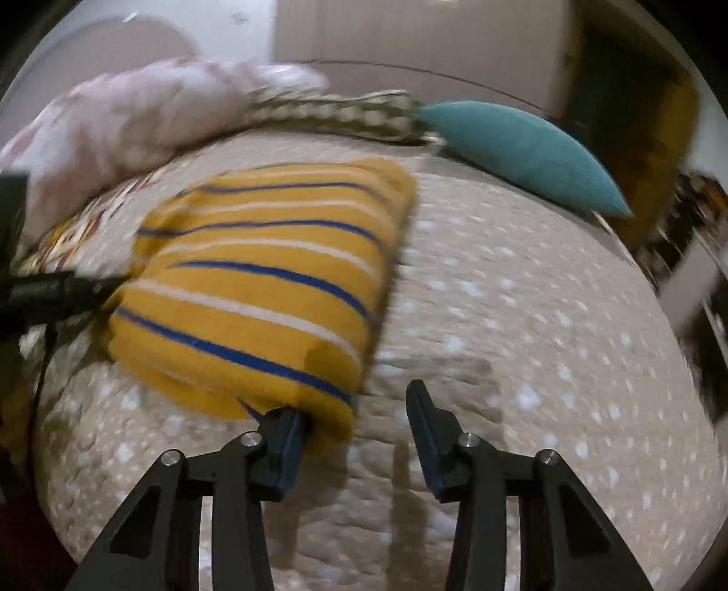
Using depth, how far is the spot at (248, 283) from the spot at (365, 444)?
Answer: approx. 97 millimeters
Using depth, how far is the spot at (447, 481) from the spot at (264, 206)?
Answer: approx. 181 millimeters
Using depth, how far is the spot at (167, 428) from the spot at (410, 445)?
Answer: approx. 135 millimeters
Let me know the depth of the spot at (447, 481).
Answer: approx. 65 millimeters
Quick sanity check: the spot at (410, 445) more than 170 millimeters out from the camera? Write 1 for yes and 0 for no.
Answer: 0
Which of these two is further from the camera: the spot at (428, 310), the spot at (365, 444)?
Answer: the spot at (428, 310)
Between the spot at (264, 206) and the spot at (248, 283), which is at greater depth?
Answer: the spot at (264, 206)
How far is the spot at (167, 428) from where the picture was taken?
Answer: approx. 121 millimeters
